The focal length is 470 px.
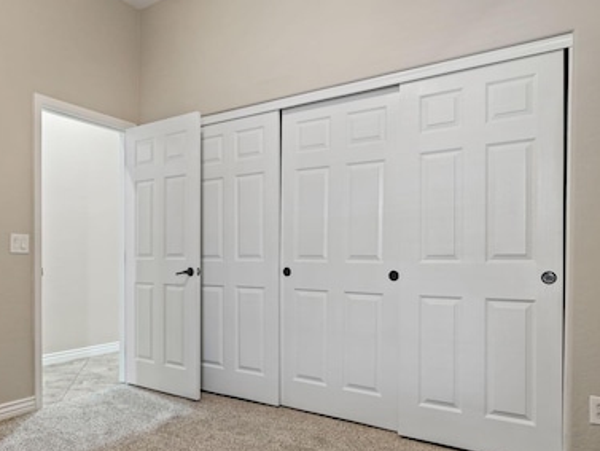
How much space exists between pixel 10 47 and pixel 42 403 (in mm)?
2334

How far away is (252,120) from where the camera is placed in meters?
3.28

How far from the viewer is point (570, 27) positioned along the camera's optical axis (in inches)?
95.6

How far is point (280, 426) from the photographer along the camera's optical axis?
8.85 ft

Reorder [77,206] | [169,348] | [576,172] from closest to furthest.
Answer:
[576,172]
[169,348]
[77,206]

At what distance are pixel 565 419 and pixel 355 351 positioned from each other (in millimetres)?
1057

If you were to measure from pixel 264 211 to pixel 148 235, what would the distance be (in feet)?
3.17

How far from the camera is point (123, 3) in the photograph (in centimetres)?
367

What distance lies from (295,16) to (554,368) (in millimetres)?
2492

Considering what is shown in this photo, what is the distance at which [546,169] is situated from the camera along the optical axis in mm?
2436

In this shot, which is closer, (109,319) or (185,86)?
(185,86)

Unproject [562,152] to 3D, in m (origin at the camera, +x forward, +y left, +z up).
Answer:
(2.42, -1.19, 0.33)

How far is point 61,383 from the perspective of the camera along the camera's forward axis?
3.46 meters

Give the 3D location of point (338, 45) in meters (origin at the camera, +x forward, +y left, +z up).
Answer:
(3.01, -0.20, 1.08)

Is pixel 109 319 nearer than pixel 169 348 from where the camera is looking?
No

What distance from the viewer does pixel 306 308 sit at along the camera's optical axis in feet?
9.95

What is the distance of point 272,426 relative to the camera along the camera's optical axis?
2689mm

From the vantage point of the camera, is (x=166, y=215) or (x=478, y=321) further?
(x=166, y=215)

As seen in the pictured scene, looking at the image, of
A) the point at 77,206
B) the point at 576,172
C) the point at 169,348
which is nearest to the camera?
the point at 576,172

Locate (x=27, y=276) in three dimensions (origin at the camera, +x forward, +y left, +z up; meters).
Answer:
(2.81, 1.78, -0.33)

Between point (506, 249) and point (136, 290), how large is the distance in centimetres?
252

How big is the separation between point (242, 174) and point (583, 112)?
6.26 ft

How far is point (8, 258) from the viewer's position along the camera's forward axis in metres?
2.70
